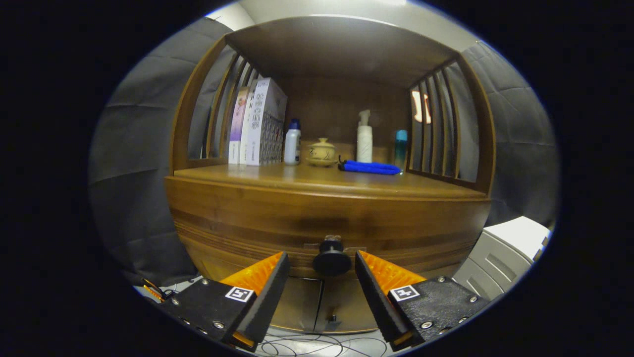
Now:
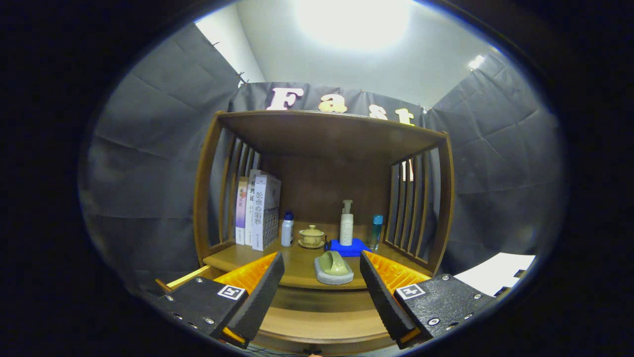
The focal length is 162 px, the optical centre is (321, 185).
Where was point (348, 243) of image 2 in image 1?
[368, 160]
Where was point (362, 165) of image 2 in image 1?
[378, 87]
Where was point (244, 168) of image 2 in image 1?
[247, 80]
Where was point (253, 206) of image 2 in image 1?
[252, 110]
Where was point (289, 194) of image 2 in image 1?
[296, 114]
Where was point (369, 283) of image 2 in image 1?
on the gripper
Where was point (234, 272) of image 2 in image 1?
on the gripper
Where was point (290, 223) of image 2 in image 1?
[296, 132]
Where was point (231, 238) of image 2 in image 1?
[223, 155]
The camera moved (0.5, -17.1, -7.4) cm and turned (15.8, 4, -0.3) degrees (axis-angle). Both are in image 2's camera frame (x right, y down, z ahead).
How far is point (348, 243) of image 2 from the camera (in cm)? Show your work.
In image 1: (368, 160)
Lens distortion: too large to triangulate
Estimated depth ≈ 51.0 cm
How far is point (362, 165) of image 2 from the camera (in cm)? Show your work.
In image 1: (378, 87)
Lens distortion: too large to triangulate
Estimated depth ≈ 63.5 cm
